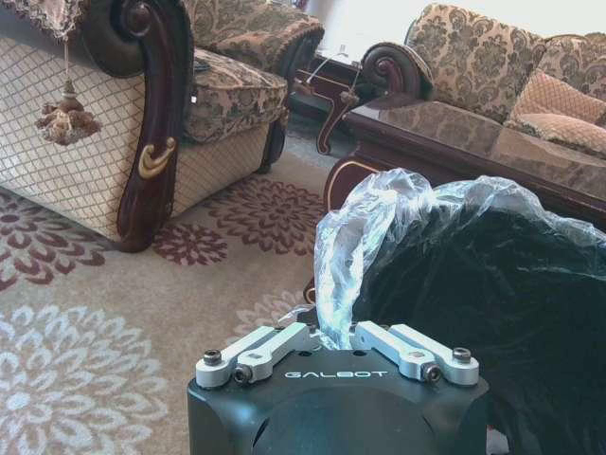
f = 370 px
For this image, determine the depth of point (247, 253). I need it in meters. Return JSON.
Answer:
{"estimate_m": 1.147}
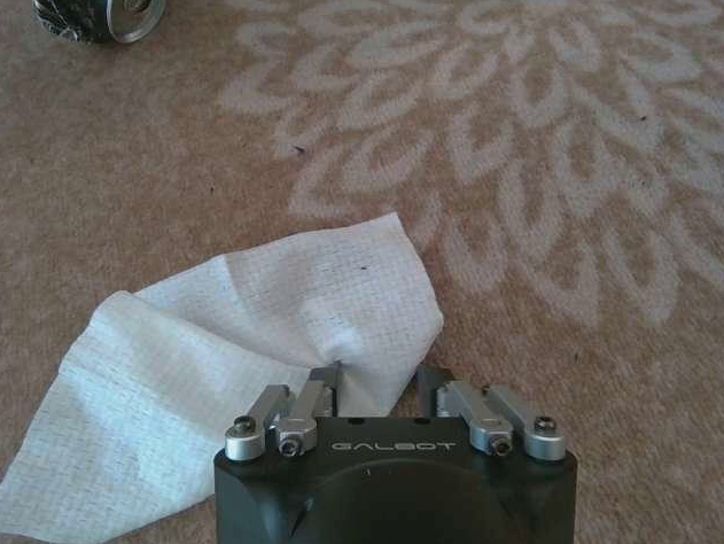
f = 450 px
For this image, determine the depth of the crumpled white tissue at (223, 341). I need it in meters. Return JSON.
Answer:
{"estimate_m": 0.213}
